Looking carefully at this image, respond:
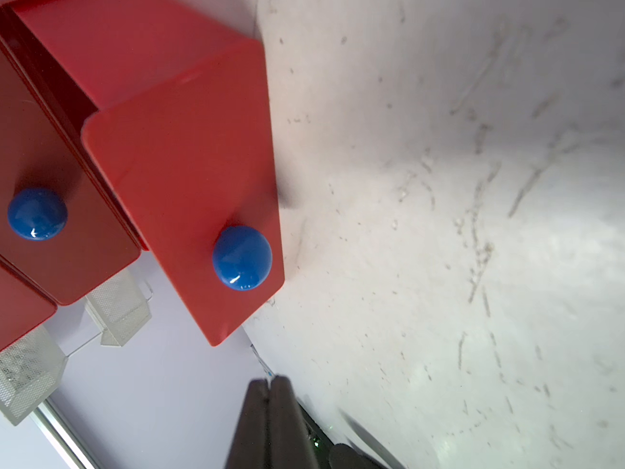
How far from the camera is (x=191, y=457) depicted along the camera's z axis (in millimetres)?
751

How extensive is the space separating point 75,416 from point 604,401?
0.821 m

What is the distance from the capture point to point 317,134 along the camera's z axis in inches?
4.69

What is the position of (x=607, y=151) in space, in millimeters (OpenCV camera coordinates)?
(49, -13, 62)

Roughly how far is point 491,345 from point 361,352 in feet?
0.342

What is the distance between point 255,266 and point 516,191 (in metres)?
0.104

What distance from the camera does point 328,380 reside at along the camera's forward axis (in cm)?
31.7

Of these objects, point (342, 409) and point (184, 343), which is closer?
point (342, 409)

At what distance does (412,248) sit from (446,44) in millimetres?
62

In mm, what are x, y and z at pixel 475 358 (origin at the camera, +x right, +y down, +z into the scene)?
(54, 39, 123)

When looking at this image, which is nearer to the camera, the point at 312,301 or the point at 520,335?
the point at 520,335

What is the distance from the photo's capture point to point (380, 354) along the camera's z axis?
0.185 metres

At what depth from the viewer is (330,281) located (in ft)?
0.604

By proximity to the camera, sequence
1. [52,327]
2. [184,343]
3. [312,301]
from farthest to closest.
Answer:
[184,343] → [52,327] → [312,301]

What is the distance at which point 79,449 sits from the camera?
61.3 cm

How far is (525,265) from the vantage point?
8.7 centimetres

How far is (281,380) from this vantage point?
93 millimetres

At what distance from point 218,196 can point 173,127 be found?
0.129 feet

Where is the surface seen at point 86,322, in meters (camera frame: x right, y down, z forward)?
(-0.462, 0.168, 0.608)

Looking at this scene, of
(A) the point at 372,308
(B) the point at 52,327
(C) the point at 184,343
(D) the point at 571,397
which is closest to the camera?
(D) the point at 571,397

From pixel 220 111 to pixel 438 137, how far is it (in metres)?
0.075

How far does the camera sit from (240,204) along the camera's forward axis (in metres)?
0.152
